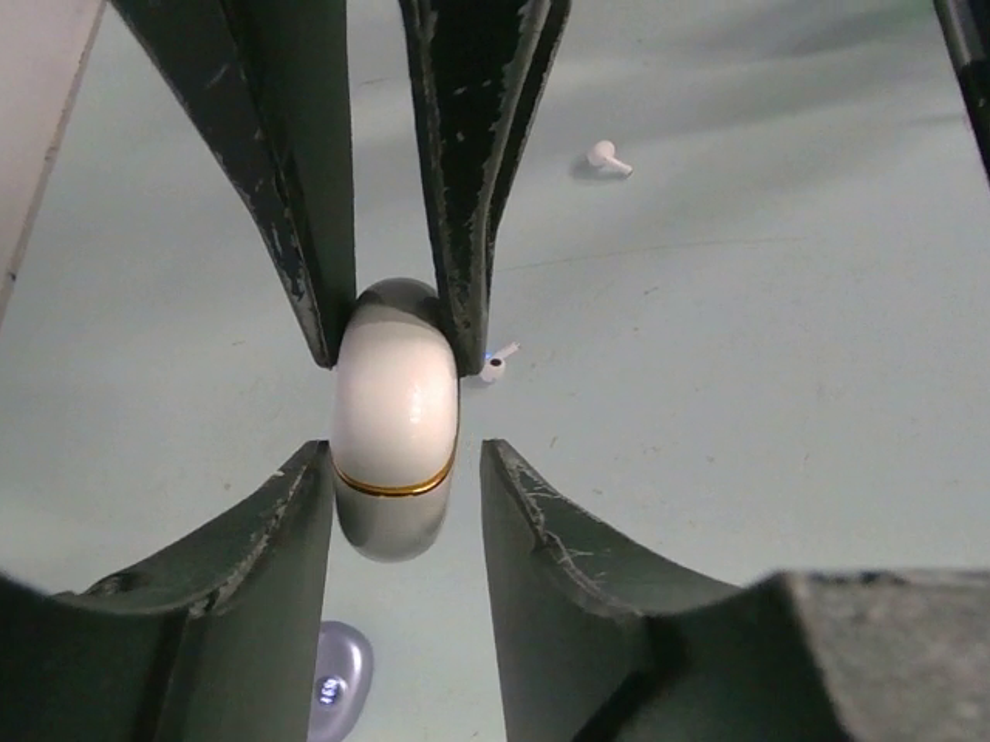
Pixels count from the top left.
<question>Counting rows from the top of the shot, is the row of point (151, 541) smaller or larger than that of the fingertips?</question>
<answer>larger</answer>
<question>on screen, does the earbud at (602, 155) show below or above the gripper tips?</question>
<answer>above</answer>
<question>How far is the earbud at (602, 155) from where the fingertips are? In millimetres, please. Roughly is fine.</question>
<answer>354 mm</answer>
